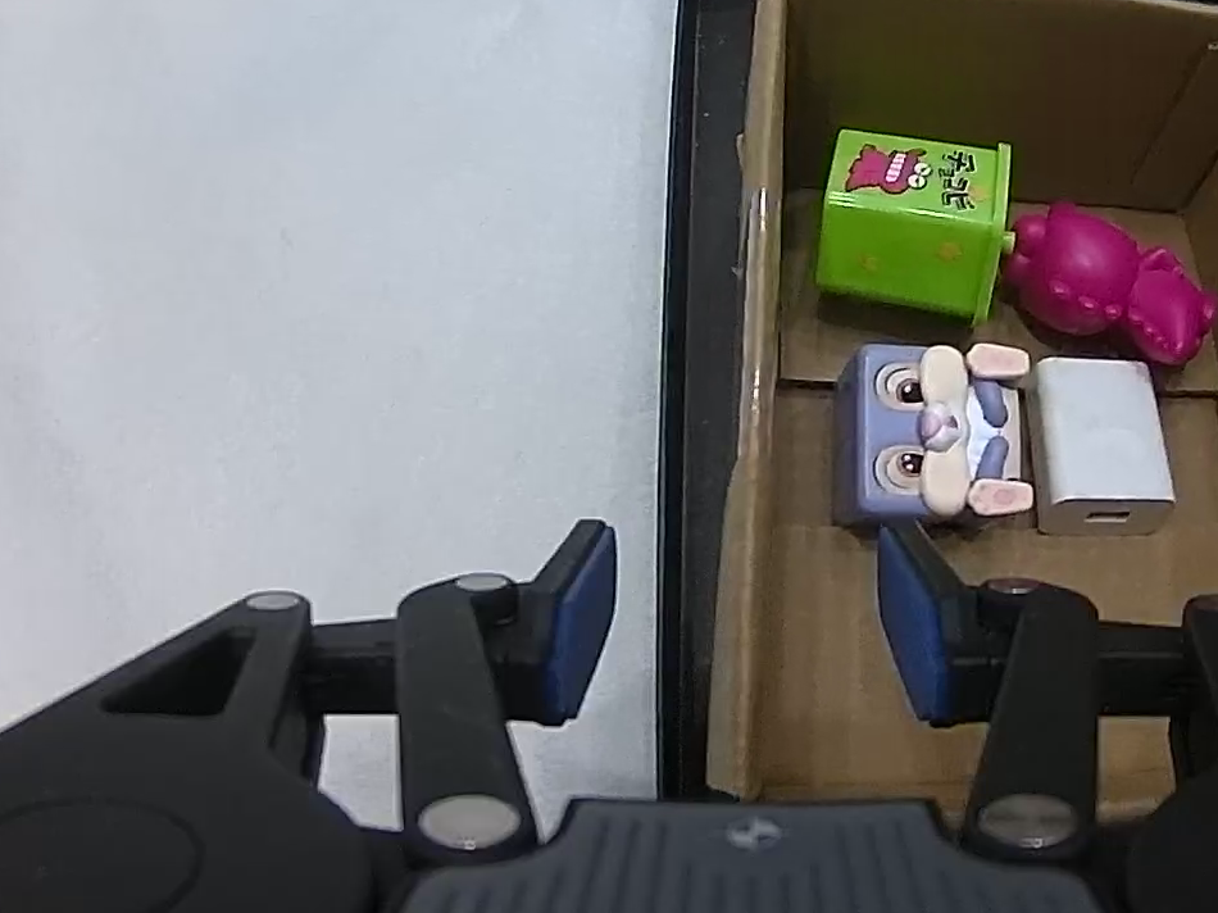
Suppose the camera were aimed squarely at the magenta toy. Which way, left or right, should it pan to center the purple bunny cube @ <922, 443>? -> left
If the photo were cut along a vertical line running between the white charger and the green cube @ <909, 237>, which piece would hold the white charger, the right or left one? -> right
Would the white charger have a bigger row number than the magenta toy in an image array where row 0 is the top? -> yes
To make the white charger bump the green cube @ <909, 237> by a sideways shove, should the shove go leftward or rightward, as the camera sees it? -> leftward
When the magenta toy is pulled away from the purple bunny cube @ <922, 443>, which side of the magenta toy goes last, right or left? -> left
